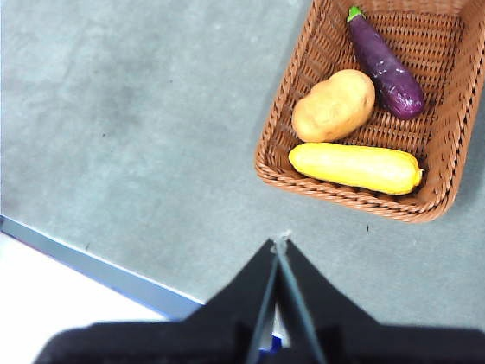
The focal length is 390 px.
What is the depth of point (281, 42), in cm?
51.5
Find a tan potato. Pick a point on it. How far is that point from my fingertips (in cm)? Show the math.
Where the fingertips would meet: pixel (283, 246), depth ≈ 13.4 cm
Tan potato: pixel (335, 105), depth ≈ 38.1 cm
Forward = object depth − fingertip depth = 38.1 − 13.4 = 24.7 cm
Right of the fingertips ≈ 5.1 cm
Down from the fingertips ≈ -9.1 cm
Total distance = √(forward² + right² + down²) = √(24.7² + 5.1² + (-9.1)²) = 26.8 cm
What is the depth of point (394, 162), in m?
0.36
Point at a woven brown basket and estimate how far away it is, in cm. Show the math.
Position in the image: (277, 130)
Opposite edges: (292, 54), (479, 100)
Apparent span = √((479 − 292)² + (100 − 54)²) = 193 px
True span ≈ 19.3 cm
Distance = focal length × true span ÷ apparent span = 390 × 19.3 ÷ 193 = 39.0 cm
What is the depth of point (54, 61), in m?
0.64
